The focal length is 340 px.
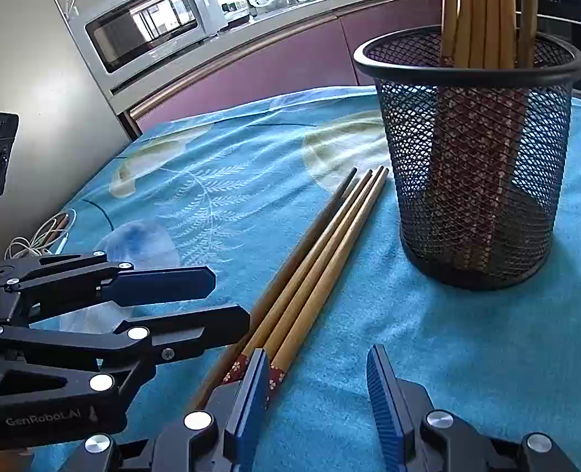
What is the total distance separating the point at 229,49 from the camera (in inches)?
29.33

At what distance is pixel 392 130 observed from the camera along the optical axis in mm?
123

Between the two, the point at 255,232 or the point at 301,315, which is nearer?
the point at 301,315

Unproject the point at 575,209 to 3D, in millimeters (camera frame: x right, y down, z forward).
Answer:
(158, -20, 141)

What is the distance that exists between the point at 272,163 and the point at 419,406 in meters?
0.233

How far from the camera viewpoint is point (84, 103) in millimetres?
486

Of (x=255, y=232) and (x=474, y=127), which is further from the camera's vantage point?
(x=255, y=232)

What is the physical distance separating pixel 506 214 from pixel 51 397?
0.532 ft

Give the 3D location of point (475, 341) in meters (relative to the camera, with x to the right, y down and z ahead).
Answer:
(0.074, 0.041, 0.116)

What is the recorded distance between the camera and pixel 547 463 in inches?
1.83

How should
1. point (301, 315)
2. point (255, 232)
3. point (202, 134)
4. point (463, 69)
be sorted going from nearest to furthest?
point (463, 69)
point (301, 315)
point (255, 232)
point (202, 134)

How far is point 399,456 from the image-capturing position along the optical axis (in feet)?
0.214

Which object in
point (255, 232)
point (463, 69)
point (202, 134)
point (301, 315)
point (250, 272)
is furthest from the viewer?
point (202, 134)

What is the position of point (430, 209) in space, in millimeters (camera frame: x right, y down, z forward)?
(56, -12, 128)

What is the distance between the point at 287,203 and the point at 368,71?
134 millimetres

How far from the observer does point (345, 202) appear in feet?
0.666

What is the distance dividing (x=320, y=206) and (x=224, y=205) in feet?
0.267

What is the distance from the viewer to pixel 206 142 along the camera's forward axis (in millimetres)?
376

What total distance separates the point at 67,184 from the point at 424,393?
60.6 cm

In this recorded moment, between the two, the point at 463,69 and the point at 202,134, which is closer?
the point at 463,69

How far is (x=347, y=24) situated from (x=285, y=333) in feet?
3.734

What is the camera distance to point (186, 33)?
0.797 meters

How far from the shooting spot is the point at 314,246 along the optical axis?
0.599ft
